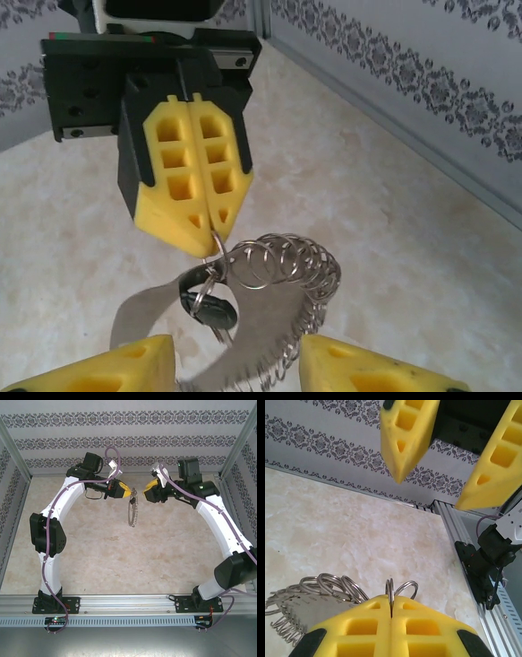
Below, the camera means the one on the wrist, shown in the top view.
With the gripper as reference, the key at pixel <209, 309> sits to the left.
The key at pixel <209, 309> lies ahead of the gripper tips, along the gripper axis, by 5.6 centimeters.
